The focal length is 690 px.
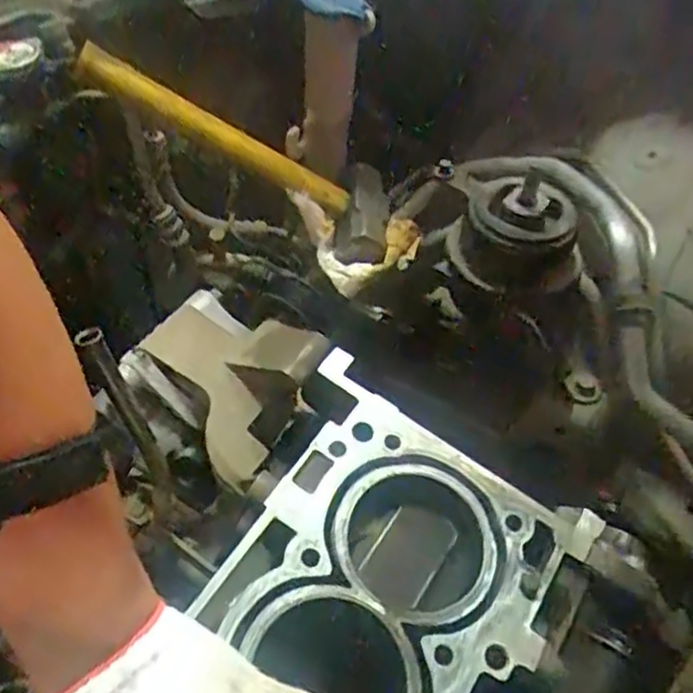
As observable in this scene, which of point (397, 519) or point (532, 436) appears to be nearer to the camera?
point (397, 519)

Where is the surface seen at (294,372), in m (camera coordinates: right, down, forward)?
(-0.035, 0.018, 0.474)

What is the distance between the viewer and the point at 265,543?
0.408 metres

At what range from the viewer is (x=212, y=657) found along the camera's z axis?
336 mm

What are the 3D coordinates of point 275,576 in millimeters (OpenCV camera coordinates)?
(-41, 132, 397)

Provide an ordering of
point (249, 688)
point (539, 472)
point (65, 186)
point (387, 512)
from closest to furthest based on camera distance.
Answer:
point (249, 688) < point (387, 512) < point (65, 186) < point (539, 472)

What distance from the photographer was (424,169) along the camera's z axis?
607mm

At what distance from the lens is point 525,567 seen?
1.366ft

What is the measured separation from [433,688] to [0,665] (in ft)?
1.061

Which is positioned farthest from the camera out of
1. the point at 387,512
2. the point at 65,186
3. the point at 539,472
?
the point at 539,472

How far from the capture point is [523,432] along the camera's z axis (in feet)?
1.938

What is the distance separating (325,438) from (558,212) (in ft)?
0.752

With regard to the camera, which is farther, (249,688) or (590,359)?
(590,359)

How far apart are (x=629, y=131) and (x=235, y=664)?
44.5 cm

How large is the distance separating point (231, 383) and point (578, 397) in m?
0.264

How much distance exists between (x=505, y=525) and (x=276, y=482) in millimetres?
146

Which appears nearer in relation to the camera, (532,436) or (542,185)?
(542,185)

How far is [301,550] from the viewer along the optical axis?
40.5 centimetres

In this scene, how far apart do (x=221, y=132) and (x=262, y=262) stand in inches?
5.55

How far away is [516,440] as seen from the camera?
23.58 inches

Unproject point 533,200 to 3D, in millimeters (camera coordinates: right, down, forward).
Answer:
(132, -103, 490)

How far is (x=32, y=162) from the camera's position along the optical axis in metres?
0.516

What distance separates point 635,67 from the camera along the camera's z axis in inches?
15.56
